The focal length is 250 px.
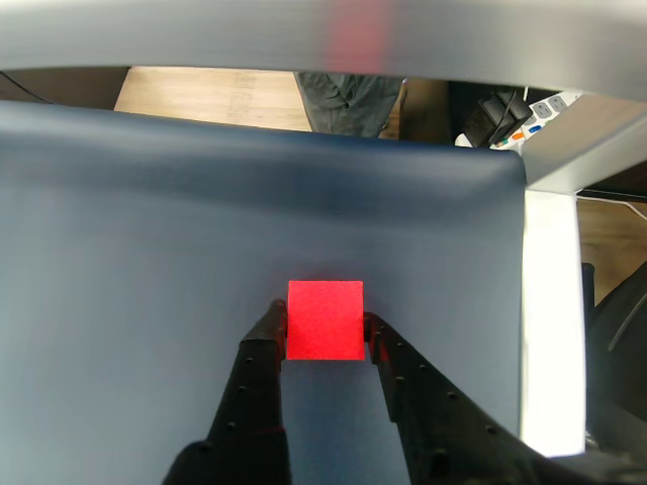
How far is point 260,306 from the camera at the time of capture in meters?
0.165

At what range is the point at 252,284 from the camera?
167mm

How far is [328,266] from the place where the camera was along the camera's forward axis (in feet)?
0.550

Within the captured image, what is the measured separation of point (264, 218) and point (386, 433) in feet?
0.510

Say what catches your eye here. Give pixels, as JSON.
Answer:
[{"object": "small bright red matte cube", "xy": [325, 319]}]

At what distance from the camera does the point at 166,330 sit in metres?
0.163

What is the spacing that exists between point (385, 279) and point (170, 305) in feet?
0.472

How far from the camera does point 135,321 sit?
0.535 ft

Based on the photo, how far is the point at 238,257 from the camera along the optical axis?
16.9 centimetres

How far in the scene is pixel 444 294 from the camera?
165mm

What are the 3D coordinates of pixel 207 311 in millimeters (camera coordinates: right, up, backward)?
(-72, -46, -164)

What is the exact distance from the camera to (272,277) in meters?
0.167

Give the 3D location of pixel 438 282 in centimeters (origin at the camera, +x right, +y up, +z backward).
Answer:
(8.1, -2.7, -16.6)

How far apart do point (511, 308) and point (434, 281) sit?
0.053 meters

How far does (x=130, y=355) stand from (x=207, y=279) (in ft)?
0.222
